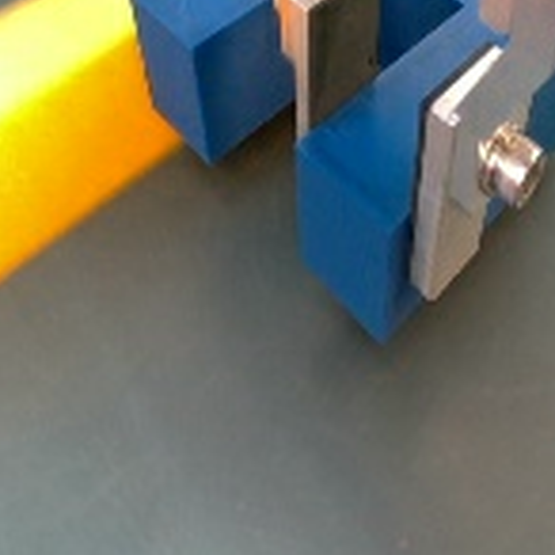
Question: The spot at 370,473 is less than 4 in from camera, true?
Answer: no

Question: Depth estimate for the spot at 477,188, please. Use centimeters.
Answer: 11.9 cm

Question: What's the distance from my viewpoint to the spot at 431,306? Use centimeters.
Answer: 16.8 cm

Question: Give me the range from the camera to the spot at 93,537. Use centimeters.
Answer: 14.4 cm

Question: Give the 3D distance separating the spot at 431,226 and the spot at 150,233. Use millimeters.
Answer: 102 mm

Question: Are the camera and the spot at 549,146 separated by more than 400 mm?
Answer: no

